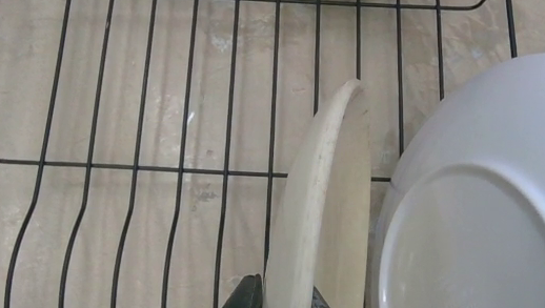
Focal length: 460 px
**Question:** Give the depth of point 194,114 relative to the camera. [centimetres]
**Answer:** 29.8 cm

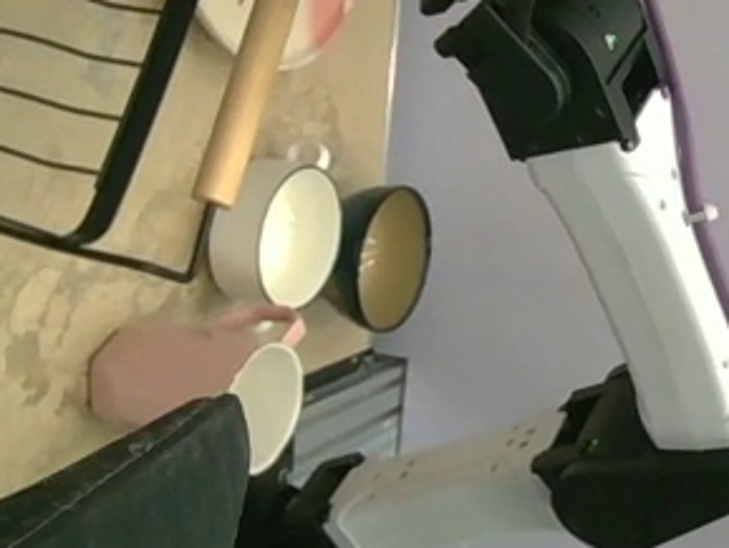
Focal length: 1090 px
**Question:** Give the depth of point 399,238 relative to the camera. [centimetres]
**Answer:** 92.1 cm

